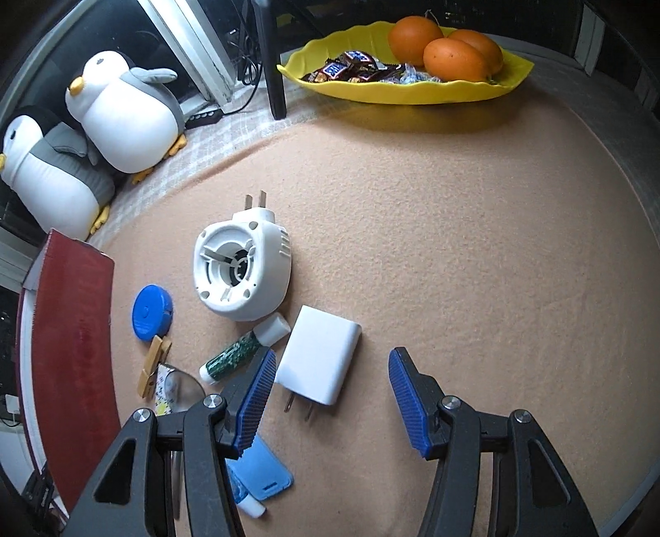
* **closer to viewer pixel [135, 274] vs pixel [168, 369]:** Pixel [168, 369]
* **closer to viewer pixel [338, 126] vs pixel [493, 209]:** Pixel [493, 209]
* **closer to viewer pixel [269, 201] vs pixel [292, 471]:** Pixel [292, 471]
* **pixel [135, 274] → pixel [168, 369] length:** 12 centimeters
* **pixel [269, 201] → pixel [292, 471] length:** 20 centimeters
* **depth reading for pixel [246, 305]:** 13 centimeters
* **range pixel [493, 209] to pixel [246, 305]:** 18 centimeters
